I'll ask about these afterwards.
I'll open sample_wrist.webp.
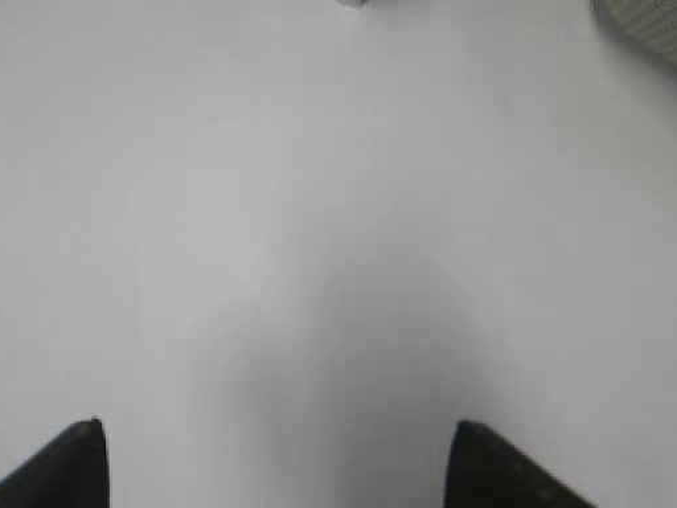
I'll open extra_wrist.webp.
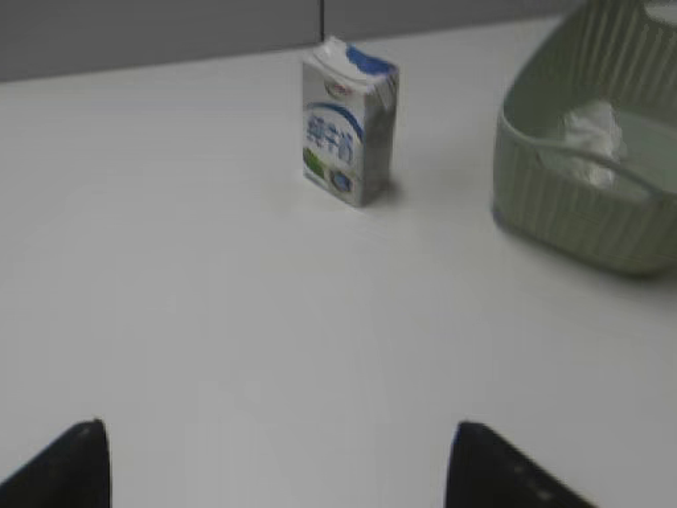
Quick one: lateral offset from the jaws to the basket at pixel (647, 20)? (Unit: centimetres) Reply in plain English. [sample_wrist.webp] Lining my fingers up with the basket at pixel (647, 20) takes a sideways move of 15.3 centimetres right.
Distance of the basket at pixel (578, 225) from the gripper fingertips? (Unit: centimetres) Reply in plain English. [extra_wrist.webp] The distance from the fingertips to the basket at pixel (578, 225) is 39.1 centimetres.
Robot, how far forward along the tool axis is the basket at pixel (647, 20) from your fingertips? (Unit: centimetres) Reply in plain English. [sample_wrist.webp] The along-axis distance from the fingertips to the basket at pixel (647, 20) works out to 18.8 centimetres.
